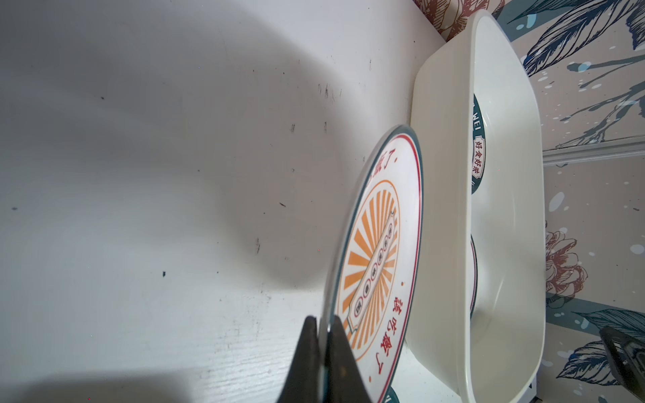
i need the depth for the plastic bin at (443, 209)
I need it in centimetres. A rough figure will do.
24 cm.

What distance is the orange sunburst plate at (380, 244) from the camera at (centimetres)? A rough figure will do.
Depth: 16 cm.

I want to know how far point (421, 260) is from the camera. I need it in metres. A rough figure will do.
Depth: 0.26 m.

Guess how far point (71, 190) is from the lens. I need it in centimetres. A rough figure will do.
Somewhere near 13 cm.

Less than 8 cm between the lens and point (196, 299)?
No.

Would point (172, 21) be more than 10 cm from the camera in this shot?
Yes.

